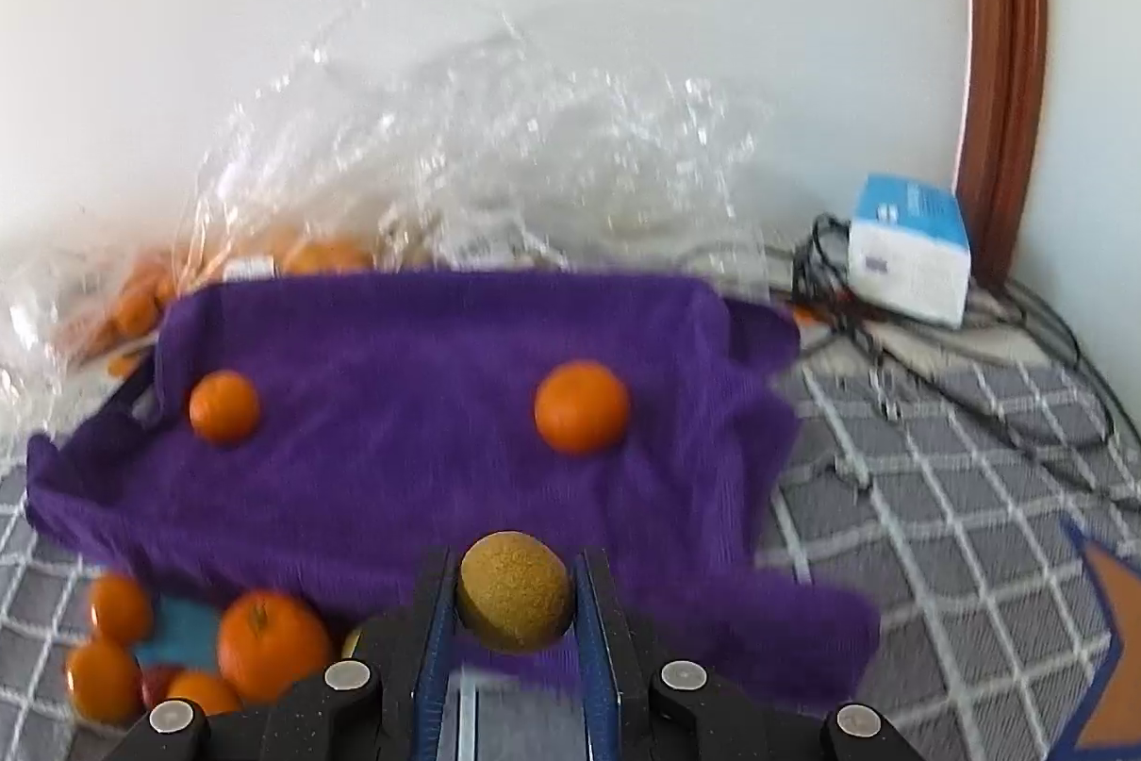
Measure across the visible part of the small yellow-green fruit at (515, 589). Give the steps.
True size ~ 2.5 cm
Edges: (515, 532), (515, 653)
Size in pixels = 653 - 532 = 121 px
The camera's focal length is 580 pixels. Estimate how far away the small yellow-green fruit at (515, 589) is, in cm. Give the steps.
Depth = focal length * true size / size in pixels = 580 * 2.5 / 121 = 12.0 cm
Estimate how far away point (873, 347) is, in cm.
29.1
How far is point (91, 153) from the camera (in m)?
0.406
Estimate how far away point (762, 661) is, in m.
0.153
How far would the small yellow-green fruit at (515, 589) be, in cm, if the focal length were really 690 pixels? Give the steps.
Depth = focal length * true size / size in pixels = 690 * 2.5 / 121 = 14.3 cm
